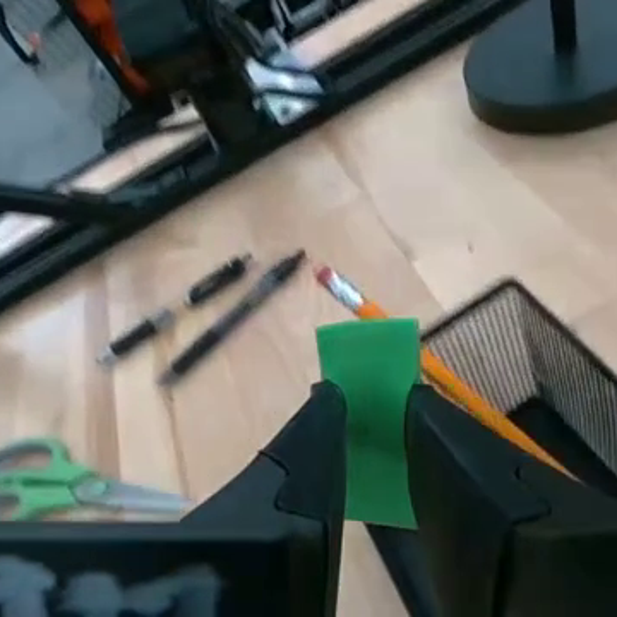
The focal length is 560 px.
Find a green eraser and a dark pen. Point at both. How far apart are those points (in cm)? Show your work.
Green eraser: pixel (369, 350), depth ~ 10.7 cm
Dark pen: pixel (285, 268), depth ~ 41.1 cm
Difference across the image ~ 5.3 cm
Depth difference = 41.1 - 10.7 = 30.4 cm
Straight-line distance = sqrt(difference across the image**2 + depth difference**2) = sqrt(5.3**2 + 30.4**2) = 30.9 cm
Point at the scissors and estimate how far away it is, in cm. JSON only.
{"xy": [33, 491], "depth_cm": 37.1}
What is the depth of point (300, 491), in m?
0.064
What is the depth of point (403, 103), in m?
0.488
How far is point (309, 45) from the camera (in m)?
0.618
